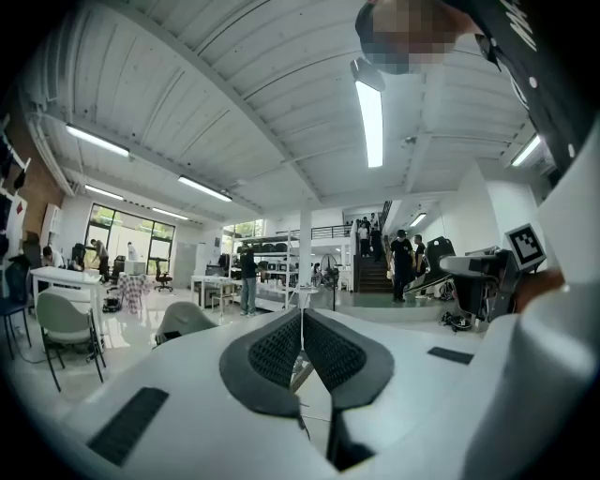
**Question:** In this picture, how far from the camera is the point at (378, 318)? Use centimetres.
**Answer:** 248 centimetres

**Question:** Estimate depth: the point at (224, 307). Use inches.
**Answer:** 122 inches

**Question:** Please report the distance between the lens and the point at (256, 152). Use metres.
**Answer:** 2.06 metres

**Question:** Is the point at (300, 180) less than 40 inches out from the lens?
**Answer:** No

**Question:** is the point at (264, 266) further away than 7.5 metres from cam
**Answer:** No

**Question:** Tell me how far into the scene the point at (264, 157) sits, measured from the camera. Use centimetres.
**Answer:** 218 centimetres

